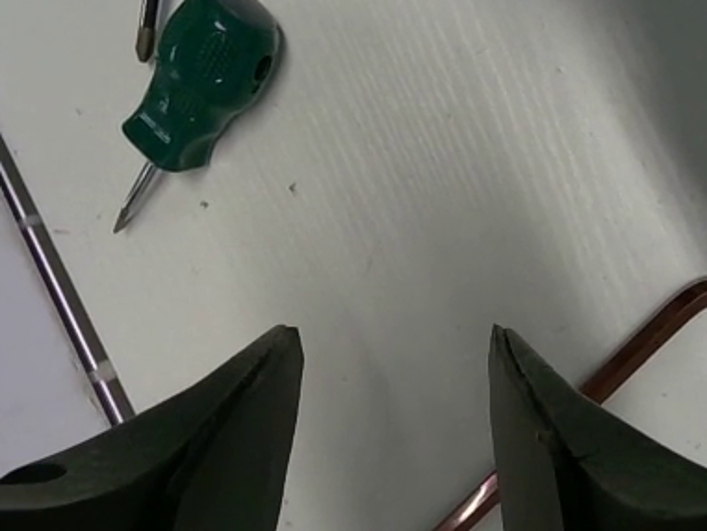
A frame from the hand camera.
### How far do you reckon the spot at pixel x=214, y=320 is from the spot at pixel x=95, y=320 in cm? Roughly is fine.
5

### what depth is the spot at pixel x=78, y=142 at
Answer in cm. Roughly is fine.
28

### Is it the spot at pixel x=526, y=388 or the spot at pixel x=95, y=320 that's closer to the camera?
spot at pixel x=526, y=388

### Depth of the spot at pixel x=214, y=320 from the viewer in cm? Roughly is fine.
27

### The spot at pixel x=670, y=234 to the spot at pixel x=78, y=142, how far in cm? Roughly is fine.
21

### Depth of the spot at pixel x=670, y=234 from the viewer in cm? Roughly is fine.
21

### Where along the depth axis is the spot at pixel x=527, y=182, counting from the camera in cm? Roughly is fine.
22

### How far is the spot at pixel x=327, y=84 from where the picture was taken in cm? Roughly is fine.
24

